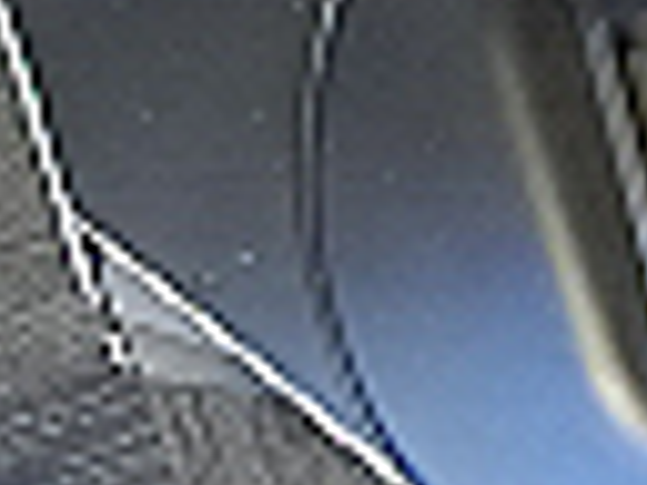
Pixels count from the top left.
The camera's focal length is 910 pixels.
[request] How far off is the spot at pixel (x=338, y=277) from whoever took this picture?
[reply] 38.9 cm
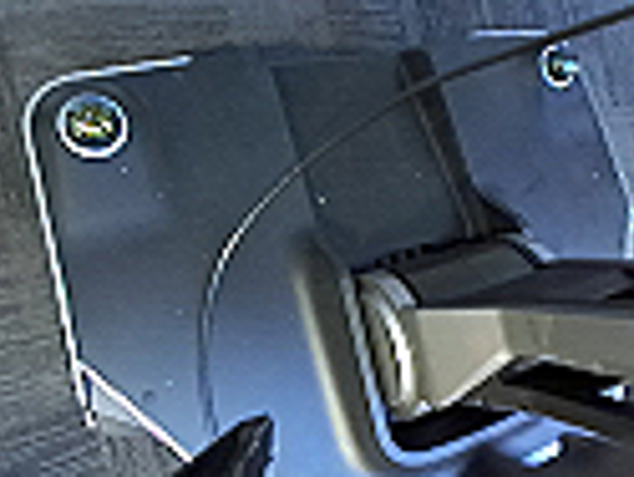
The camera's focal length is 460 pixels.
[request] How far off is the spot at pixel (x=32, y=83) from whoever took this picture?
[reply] 63.2 cm
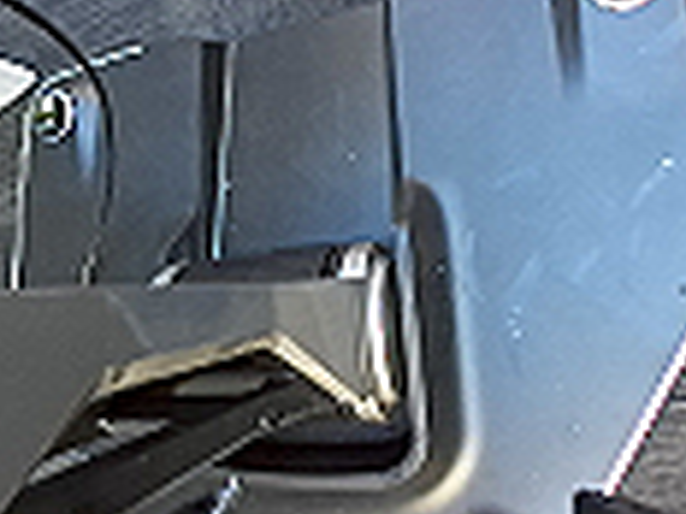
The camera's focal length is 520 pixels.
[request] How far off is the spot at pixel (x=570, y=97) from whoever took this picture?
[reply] 39.1 cm
